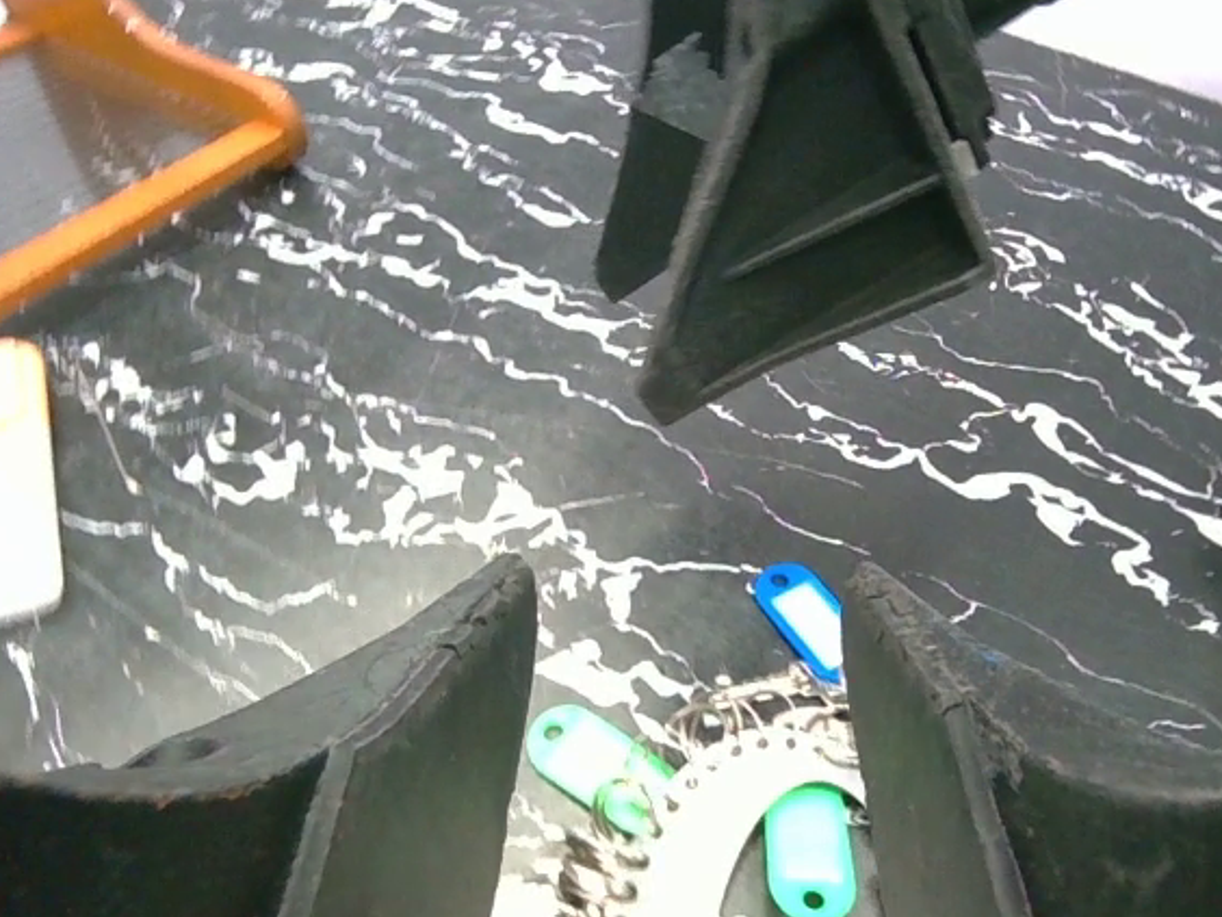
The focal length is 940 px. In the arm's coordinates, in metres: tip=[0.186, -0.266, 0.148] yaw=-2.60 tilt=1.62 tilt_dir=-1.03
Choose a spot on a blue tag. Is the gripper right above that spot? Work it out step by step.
Blue tag: at (800, 616)
Spot straight below the gripper: (652, 864)
Gap right in the image ≈ 0.045 m
Gap up in the image ≈ 0.080 m
Image right, in the arm's axes = (cos(yaw), sin(yaw)) = (cos(-2.60), sin(-2.60)) = (-0.857, -0.516)
Image up, in the arm's axes = (-sin(yaw), cos(yaw)) = (0.516, -0.857)
Move = gap right × image right + gap up × image up = 0.045 × (-0.857, -0.516) + 0.080 × (0.516, -0.857) = (0.003, -0.092) m
Goal = tip + move = (0.186, -0.266) + (0.003, -0.092) = (0.189, -0.358) m
Length of the move = √(0.003² + (-0.092)²) = 0.092 m
Lined up (within 0.02 m)? 0.092 ≥ 0.02, so no
